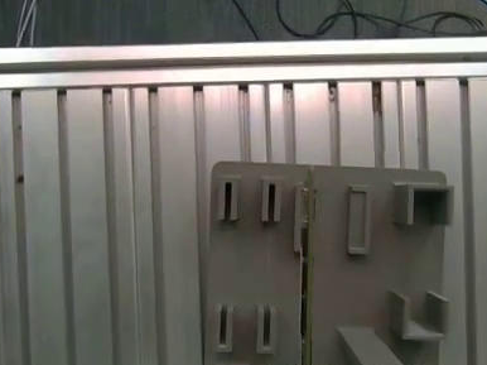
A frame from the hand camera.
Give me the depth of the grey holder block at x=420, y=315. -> It's 17.1 in away.
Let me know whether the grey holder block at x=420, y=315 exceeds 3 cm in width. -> Yes.
